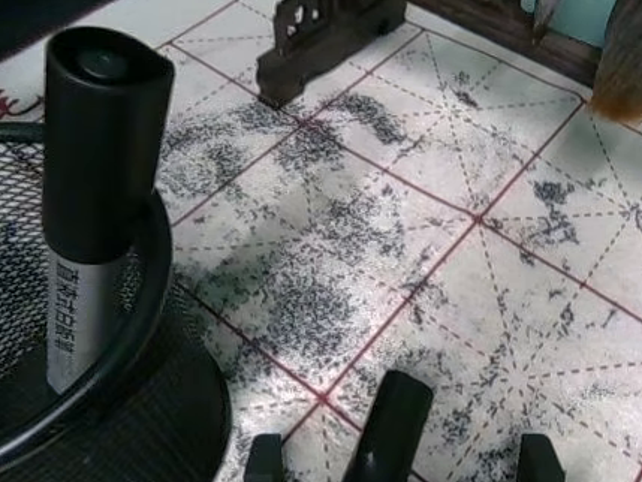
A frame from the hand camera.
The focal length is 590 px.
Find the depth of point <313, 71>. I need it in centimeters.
About 29.9 cm.
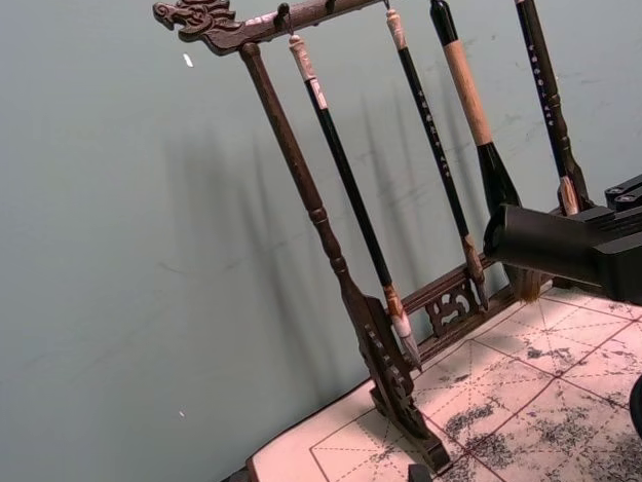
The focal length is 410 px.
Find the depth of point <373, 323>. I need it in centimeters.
About 38.8 cm.
